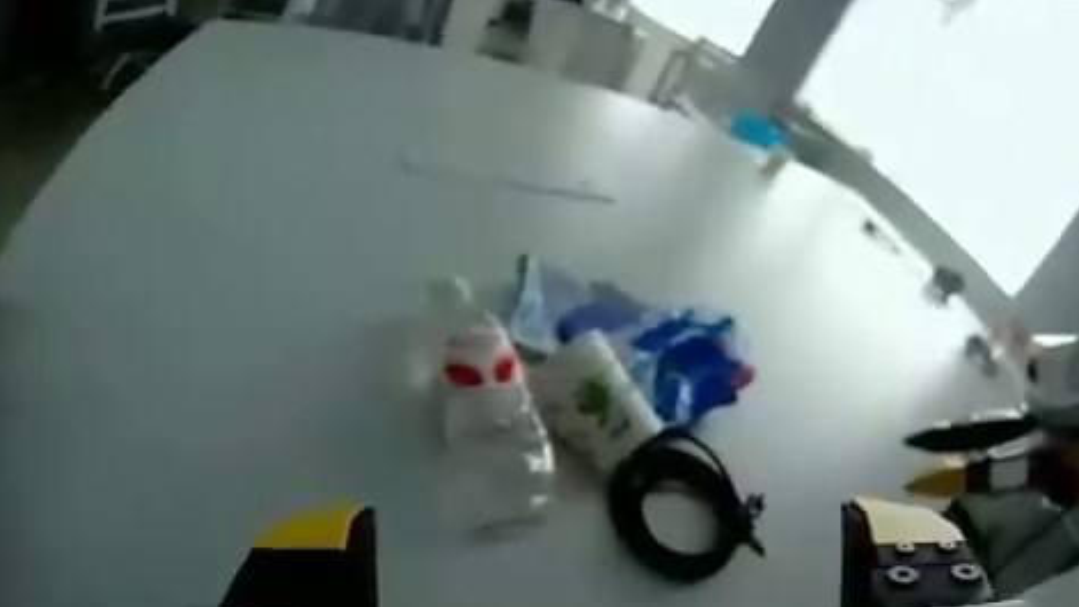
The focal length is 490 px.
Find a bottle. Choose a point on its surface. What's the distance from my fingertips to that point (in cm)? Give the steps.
Where the fingertips would meet: at (585, 494), depth ≈ 12.4 cm
Bottle: at (498, 450), depth ≈ 27.0 cm
Ahead = object depth - fingertip depth = 27.0 - 12.4 = 14.6 cm
Right of the fingertips ≈ -5.4 cm
Down from the fingertips ≈ 3.3 cm
Distance = √(ahead² + right² + down²) = √(14.6² + (-5.4)² + 3.3²) = 15.9 cm
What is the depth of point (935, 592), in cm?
6.3
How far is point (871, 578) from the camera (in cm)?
7.3
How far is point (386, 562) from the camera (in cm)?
22.1
